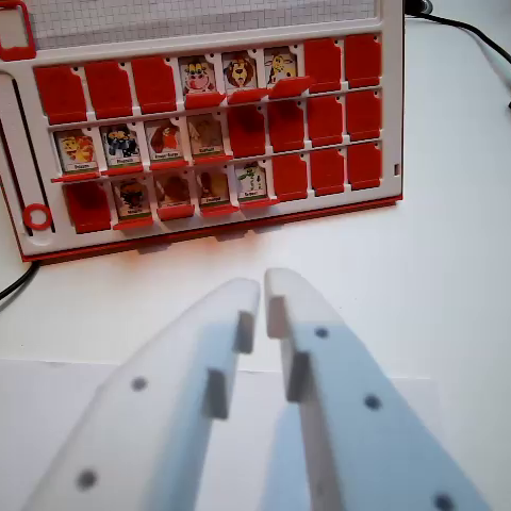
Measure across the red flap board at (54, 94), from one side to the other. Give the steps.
Actual size: about 2.8 cm
Opposite edges: (40, 98), (82, 89)
Apparent size = sqrt((82 - 40)^2 + (98 - 89)^2) = 43 px
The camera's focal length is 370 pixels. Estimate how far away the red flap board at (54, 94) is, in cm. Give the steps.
Depth = focal length * actual size / apparent size = 370 * 2.8 / 43 = 24.1 cm
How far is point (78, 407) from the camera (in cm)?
23.5
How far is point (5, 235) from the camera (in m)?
0.299
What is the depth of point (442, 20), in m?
0.454
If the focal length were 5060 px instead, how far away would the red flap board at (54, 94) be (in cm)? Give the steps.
Depth = focal length * actual size / apparent size = 5060 * 2.8 / 43 = 329.5 cm
